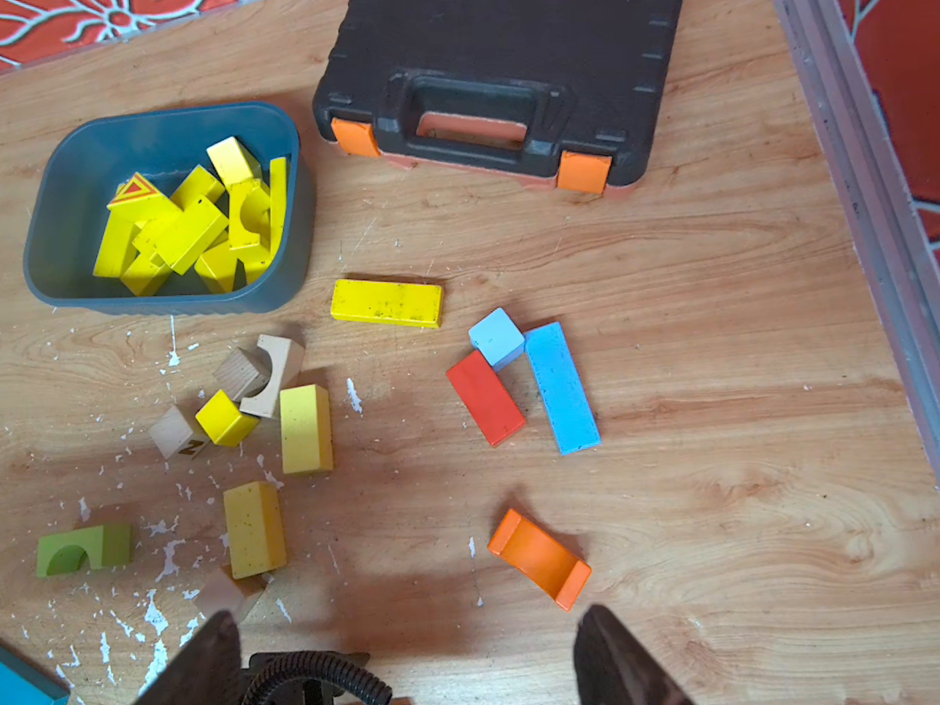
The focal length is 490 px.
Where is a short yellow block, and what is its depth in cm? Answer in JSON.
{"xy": [366, 301], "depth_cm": 40.1}
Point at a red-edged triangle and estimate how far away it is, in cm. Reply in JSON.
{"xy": [138, 188], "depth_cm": 43.0}
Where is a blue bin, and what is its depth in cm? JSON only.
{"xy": [158, 142], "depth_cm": 45.7}
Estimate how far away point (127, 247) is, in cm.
46.3
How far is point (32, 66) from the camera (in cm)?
58.5
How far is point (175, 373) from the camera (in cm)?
43.9
